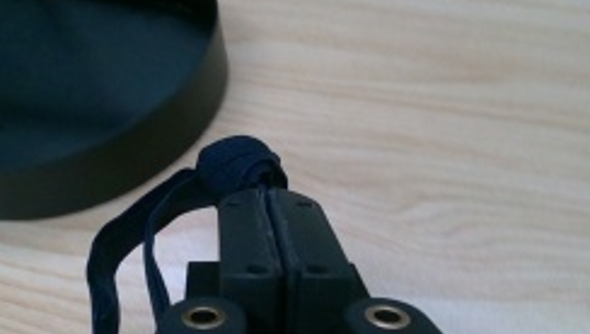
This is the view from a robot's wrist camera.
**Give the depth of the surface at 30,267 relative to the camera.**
177mm

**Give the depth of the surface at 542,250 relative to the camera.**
175mm

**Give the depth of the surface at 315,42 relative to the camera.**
254mm

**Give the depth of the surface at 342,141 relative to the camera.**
210mm

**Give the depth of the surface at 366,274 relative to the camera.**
170mm

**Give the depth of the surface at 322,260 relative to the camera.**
85mm

